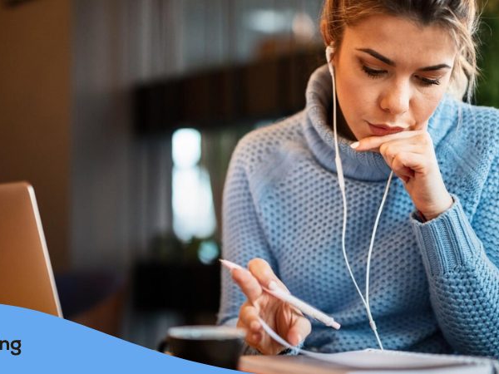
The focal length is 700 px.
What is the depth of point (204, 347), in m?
0.70
